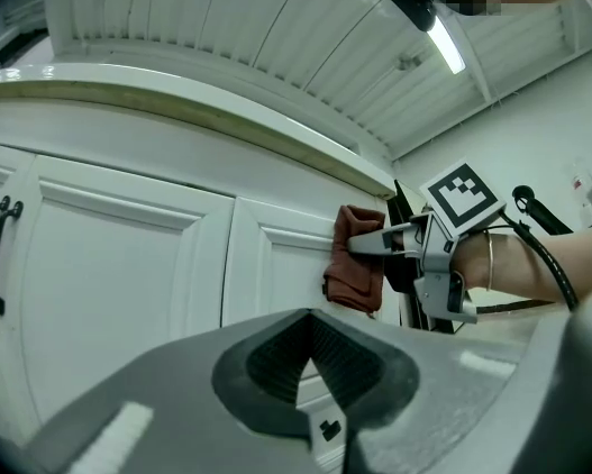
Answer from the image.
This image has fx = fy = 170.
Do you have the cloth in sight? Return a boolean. true
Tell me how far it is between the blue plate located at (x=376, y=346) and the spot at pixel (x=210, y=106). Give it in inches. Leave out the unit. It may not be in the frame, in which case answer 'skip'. skip
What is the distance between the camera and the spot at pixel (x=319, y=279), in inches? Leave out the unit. 9.4
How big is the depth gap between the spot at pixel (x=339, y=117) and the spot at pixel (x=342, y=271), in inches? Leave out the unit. 74.4
